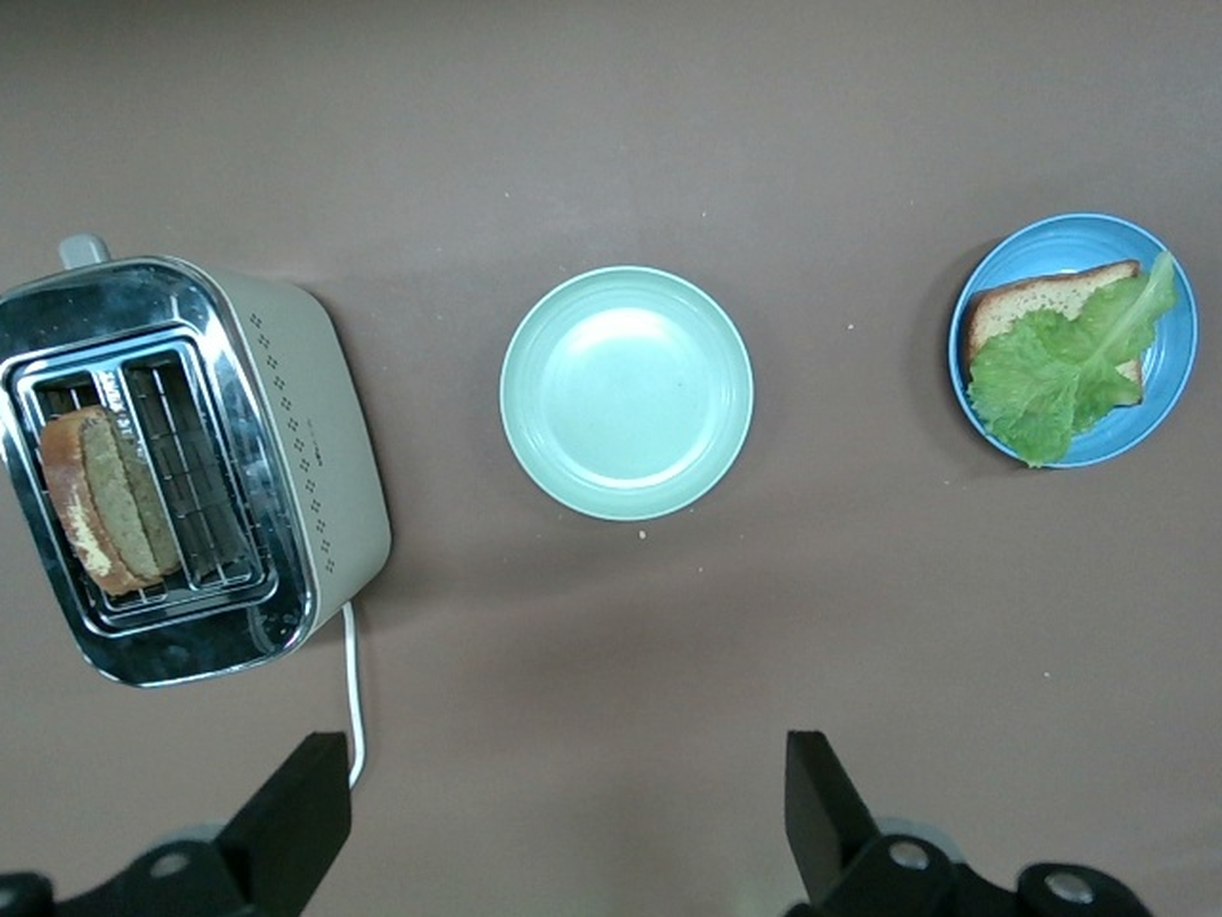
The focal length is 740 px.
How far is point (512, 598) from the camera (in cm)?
62.8
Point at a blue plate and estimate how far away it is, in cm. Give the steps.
Location: (625, 377)
Edges: (626, 266), (626, 518)
Apparent size = 518 - 266 = 252 px
Actual size ≈ 19.8 cm
Distance = focal length × actual size / apparent size = 740 × 19.8 / 252 = 58.1 cm
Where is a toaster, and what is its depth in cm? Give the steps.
Location: (218, 367)
Edges: (124, 260), (259, 664)
Apparent size = √((259 - 124)² + (664 - 260)²) = 426 px
Actual size ≈ 24.5 cm
Distance = focal length × actual size / apparent size = 740 × 24.5 / 426 = 42.6 cm
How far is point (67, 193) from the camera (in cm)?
57.3
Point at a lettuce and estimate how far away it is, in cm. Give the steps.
Location: (1045, 381)
Edges: (1056, 312), (1122, 403)
Apparent size = √((1122 - 1056)² + (403 - 312)²) = 112 px
Actual size ≈ 9.1 cm
Distance = focal length × actual size / apparent size = 740 × 9.1 / 112 = 60.1 cm
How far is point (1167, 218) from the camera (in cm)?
59.1
